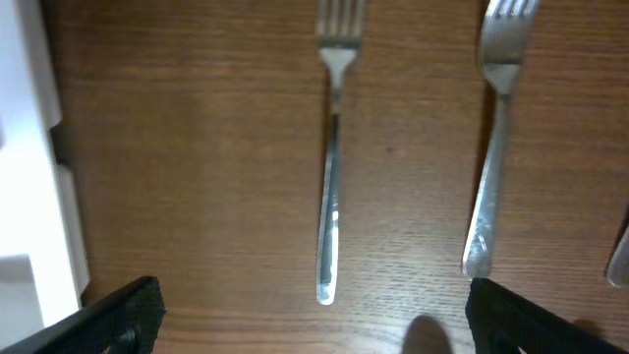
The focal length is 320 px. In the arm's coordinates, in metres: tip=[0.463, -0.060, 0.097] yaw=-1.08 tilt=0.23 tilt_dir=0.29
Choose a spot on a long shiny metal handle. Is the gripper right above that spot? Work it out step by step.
Long shiny metal handle: at (479, 245)
Where the gripper would land: (304, 197)
Gap right in the image ≈ 0.114 m
Gap up in the image ≈ -0.033 m
Image right, in the arm's axes = (cos(yaw), sin(yaw)) = (cos(-1.08), sin(-1.08)) = (0.471, -0.882)
Image up, in the arm's axes = (-sin(yaw), cos(yaw)) = (0.882, 0.471)
Move = gap right · image right + gap up · image up = 0.114 · (0.471, -0.882) + (-0.033) · (0.882, 0.471) = (0.025, -0.116) m
Target = tip + move = (0.463, -0.060) + (0.025, -0.116) = (0.488, -0.176) m
Distance to move = √(0.025² + (-0.116)²) = 0.119 m
Lined up (within 0.02 m)? 0.119 ≥ 0.02, so no
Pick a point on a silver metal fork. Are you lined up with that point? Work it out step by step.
Silver metal fork: at (507, 24)
Where the gripper would land: (304, 197)
Gap right in the image ≈ 0.113 m
Gap up in the image ≈ 0.101 m
Image right, in the arm's axes = (cos(yaw), sin(yaw)) = (cos(-1.08), sin(-1.08)) = (0.471, -0.882)
Image up, in the arm's axes = (-sin(yaw), cos(yaw)) = (0.882, 0.471)
Move = gap right · image right + gap up · image up = 0.113 · (0.471, -0.882) + 0.101 · (0.882, 0.471) = (0.142, -0.052) m
Target = tip + move = (0.463, -0.060) + (0.142, -0.052) = (0.605, -0.112) m
Distance to move = √(0.142² + (-0.052)²) = 0.151 m
Lined up (within 0.02 m)? 0.151 ≥ 0.02, so no
